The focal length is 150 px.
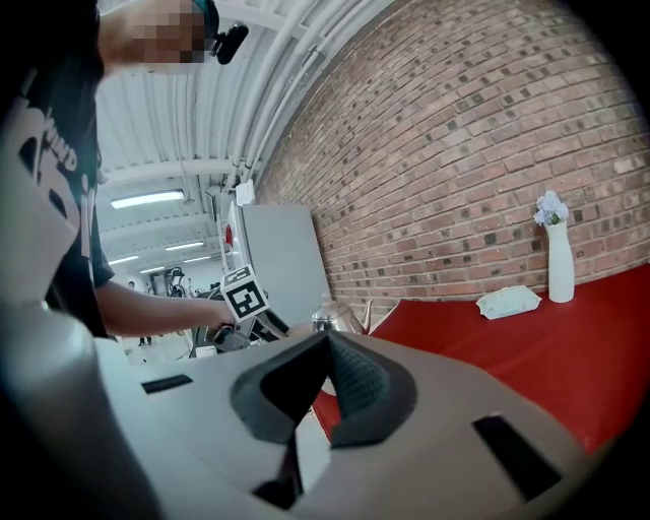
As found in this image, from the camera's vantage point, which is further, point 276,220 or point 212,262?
point 212,262

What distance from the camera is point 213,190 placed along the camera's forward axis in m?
2.179

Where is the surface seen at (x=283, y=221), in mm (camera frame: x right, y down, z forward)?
(-283, -237, 993)

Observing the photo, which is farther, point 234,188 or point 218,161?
point 234,188

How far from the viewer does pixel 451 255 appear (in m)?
0.533

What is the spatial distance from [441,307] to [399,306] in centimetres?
19.4

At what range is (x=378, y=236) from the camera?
801 mm

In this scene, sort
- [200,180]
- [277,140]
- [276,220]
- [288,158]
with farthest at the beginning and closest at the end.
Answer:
1. [200,180]
2. [277,140]
3. [288,158]
4. [276,220]

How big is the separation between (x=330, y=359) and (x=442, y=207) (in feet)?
2.281

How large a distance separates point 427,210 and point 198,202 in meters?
3.837

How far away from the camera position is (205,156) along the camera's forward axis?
1625 mm

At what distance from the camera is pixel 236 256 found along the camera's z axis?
0.946 m

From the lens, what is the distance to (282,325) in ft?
1.028

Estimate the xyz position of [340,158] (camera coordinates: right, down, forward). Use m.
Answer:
(0.093, -0.630, 0.883)

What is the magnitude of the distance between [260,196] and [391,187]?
84.06 inches

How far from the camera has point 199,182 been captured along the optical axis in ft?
6.816

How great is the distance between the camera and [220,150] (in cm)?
165.4

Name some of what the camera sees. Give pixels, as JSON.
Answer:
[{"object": "red table", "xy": [527, 349]}, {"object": "kettle", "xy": [336, 317]}]
